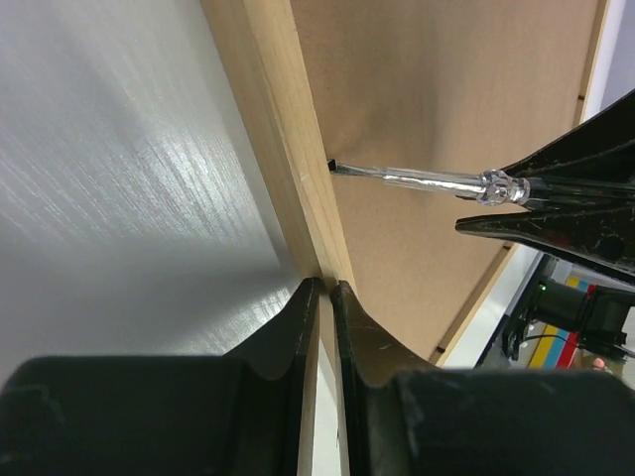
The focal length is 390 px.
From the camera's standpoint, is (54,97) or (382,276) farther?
(382,276)

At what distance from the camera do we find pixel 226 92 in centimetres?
10.1

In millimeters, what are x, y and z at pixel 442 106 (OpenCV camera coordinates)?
(59, -66, 192)

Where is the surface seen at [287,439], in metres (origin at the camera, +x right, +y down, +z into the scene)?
(-0.006, 0.032, 0.062)

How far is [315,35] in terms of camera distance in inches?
4.58

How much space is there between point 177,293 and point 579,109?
481 millimetres

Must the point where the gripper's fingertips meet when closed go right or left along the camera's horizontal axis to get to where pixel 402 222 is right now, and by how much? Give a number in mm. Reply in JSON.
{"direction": "right", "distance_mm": 39}

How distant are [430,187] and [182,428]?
14.0 cm

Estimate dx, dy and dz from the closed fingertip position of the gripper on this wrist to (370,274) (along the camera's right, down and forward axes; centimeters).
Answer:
(2.2, -0.2, 3.6)

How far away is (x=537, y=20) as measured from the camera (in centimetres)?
25.9

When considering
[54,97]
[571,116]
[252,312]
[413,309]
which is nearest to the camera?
[54,97]

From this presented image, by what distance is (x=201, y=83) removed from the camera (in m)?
0.095

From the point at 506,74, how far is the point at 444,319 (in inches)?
6.81

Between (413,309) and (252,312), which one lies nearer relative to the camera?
(252,312)

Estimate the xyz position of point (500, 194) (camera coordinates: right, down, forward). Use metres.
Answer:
(0.069, -0.017, 0.150)

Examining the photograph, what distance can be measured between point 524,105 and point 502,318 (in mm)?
299

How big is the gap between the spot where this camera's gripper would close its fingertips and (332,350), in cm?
3.1

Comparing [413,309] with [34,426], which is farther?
[413,309]

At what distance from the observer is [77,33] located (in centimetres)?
7.3

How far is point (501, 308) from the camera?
1.534ft

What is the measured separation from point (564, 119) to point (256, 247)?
0.404 m

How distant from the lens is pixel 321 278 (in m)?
0.141

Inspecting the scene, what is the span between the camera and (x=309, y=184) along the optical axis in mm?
120

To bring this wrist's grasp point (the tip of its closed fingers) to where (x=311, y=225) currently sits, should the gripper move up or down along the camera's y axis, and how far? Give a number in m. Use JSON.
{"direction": "up", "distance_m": 0.023}

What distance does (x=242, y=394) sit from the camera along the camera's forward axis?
1.54 inches

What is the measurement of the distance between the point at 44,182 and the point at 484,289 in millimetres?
329

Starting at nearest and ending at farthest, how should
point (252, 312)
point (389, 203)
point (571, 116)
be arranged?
1. point (252, 312)
2. point (389, 203)
3. point (571, 116)
